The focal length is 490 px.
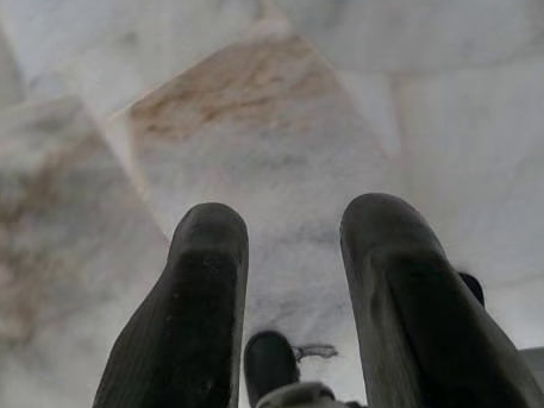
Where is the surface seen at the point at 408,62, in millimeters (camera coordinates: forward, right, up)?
(695, 197, 204)

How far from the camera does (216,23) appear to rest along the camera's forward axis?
67.7 cm

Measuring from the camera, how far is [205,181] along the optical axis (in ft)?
2.167

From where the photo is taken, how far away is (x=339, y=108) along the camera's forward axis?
682 mm

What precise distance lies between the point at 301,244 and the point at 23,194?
38.4 centimetres

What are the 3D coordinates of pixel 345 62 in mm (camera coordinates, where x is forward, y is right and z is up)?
(687, 105, 201)

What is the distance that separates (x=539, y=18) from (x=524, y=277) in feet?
1.286

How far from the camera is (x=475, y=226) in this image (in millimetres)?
688

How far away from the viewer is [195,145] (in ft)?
2.175

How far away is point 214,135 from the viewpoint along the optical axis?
66.6 centimetres

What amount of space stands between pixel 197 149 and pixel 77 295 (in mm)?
254

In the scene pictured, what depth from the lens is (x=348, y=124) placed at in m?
0.681

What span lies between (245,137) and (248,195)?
81mm

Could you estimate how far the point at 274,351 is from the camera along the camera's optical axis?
2.073 ft

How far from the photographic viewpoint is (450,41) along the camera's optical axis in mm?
703

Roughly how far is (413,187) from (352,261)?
2.007 ft

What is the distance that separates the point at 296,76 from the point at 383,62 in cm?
12.8

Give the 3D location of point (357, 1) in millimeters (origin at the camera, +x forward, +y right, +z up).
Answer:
(695, 123, 292)
